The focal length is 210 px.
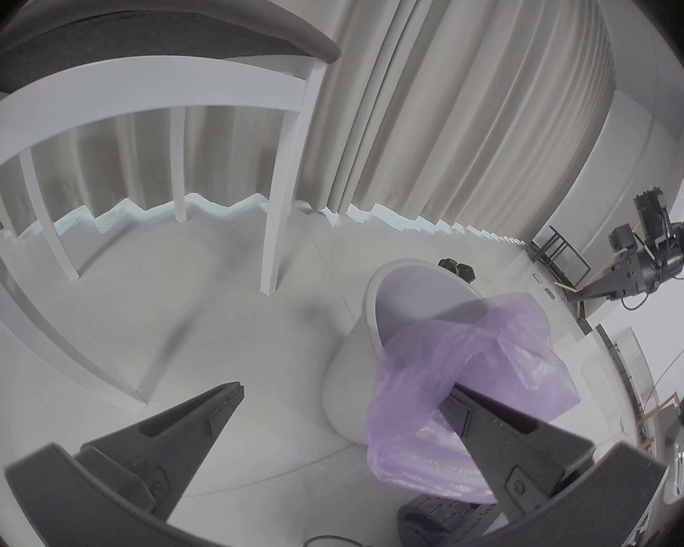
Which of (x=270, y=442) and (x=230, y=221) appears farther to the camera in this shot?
(x=230, y=221)

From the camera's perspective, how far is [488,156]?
2.885 ft

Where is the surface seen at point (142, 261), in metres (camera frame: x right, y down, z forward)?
(-0.473, -0.033, 0.364)

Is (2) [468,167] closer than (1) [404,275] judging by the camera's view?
No

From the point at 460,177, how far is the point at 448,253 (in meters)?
0.38

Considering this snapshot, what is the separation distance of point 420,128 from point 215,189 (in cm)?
77.2

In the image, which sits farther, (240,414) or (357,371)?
(240,414)

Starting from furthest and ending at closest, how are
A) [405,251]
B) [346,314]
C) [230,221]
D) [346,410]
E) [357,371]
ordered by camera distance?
[405,251] → [230,221] → [346,314] → [346,410] → [357,371]

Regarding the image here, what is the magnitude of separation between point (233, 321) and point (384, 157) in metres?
0.73

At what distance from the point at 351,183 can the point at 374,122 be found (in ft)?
0.71

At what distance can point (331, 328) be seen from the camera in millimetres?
434

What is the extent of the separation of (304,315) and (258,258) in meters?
0.20

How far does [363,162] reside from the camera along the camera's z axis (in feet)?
2.10

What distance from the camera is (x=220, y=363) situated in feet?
0.98

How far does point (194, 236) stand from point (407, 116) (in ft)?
2.57

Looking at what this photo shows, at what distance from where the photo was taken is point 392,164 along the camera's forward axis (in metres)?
0.74

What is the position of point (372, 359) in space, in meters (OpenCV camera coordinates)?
(0.026, 0.072, 0.165)

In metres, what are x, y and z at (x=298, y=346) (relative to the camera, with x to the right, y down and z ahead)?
(-0.083, 0.140, 0.378)

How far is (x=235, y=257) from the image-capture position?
1.584ft

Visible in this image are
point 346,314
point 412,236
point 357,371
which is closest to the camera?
point 357,371

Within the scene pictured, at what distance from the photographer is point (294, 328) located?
0.40m

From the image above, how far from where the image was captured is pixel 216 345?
1.046 ft

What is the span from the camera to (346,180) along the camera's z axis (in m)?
0.67
